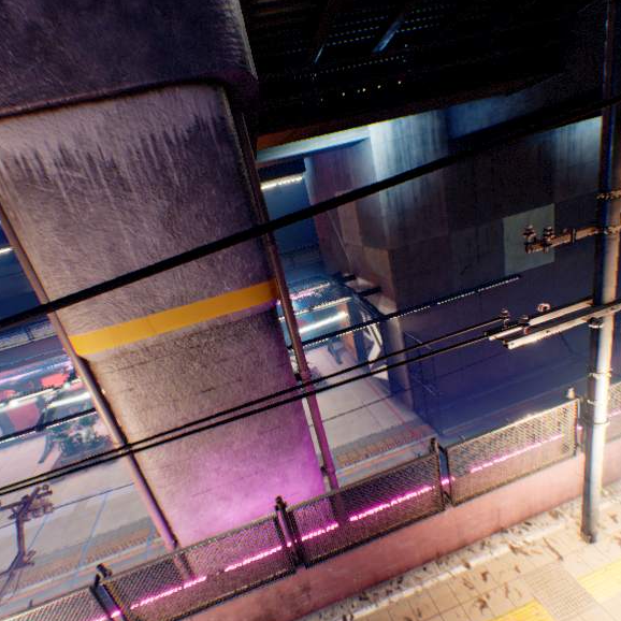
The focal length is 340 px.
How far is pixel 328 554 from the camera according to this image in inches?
202

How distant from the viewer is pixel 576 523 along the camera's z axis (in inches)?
232

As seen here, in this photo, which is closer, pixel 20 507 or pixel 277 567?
pixel 277 567

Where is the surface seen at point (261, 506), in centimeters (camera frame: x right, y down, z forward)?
(-97, 387, 662)

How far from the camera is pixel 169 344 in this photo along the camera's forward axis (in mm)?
5399

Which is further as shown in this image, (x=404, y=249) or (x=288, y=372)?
(x=404, y=249)

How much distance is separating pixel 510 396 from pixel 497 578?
1514cm

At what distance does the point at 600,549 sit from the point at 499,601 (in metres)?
1.90

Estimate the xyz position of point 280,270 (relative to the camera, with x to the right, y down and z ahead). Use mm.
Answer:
(-557, -738, 6393)

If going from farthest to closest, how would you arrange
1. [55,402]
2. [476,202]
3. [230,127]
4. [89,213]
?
1. [476,202]
2. [55,402]
3. [230,127]
4. [89,213]

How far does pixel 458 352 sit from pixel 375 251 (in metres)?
7.17

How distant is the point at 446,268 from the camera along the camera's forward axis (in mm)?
17283

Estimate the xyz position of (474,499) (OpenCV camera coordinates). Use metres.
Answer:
(2.70, 3.12, 5.64)

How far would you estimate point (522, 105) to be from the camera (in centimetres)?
1188

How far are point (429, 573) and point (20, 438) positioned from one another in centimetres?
3178

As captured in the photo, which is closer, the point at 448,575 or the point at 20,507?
the point at 448,575

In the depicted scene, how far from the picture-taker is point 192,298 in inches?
207

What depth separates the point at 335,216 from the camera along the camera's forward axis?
71.8 feet

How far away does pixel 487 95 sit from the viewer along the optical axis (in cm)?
1140

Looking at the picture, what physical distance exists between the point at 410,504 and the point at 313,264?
23241mm

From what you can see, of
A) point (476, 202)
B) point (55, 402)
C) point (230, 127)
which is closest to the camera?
point (230, 127)

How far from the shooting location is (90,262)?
4.79 metres

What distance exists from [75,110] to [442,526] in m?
8.08
